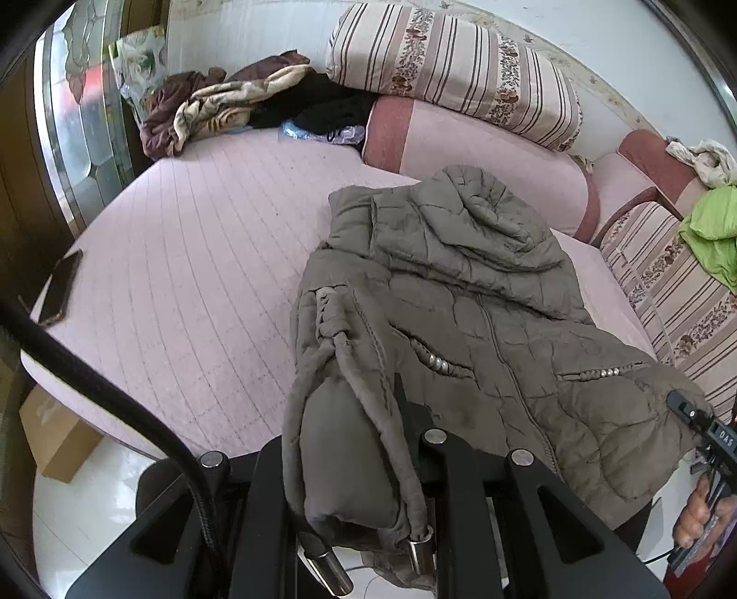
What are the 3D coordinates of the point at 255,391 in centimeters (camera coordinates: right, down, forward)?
(-12.1, 9.1, 28.1)

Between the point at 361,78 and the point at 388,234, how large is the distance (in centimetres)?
55.2

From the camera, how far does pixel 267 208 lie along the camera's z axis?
476 millimetres

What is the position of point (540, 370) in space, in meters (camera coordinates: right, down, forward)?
(0.243, 0.087, 0.333)

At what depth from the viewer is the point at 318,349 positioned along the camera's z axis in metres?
0.093

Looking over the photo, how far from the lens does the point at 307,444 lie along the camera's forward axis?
70 mm

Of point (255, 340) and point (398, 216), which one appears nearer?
point (255, 340)

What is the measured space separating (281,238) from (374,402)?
412 mm

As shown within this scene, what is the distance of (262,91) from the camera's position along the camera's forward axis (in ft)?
1.813

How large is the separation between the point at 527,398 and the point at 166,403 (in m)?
0.442

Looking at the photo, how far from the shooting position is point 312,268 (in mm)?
366

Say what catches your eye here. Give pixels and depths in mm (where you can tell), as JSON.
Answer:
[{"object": "olive padded jacket", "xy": [465, 295], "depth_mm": 410}, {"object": "phone", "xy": [60, 286]}, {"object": "pink quilted bed", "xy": [194, 277], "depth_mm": 354}, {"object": "pink bolster", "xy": [484, 152], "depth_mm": 628}]

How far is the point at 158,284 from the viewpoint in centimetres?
33.0

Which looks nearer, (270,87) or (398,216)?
(398,216)

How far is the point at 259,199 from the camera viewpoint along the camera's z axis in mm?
485

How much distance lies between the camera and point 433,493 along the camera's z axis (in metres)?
0.066

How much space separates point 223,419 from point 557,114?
3.268ft

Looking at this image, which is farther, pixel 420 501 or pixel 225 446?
pixel 225 446
